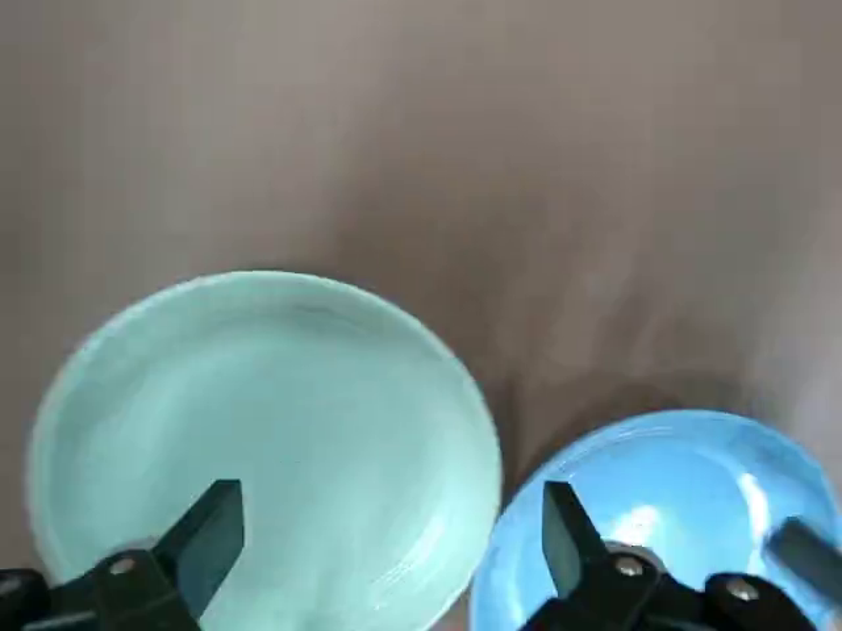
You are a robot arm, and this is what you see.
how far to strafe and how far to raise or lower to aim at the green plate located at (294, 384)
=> 5.4 centimetres left, 1.1 centimetres up
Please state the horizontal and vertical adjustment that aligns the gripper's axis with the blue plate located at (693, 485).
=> 14.7 centimetres right, 4.7 centimetres down
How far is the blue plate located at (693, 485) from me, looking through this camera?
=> about 26.3 centimetres
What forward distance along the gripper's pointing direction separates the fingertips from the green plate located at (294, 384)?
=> about 8.5 centimetres
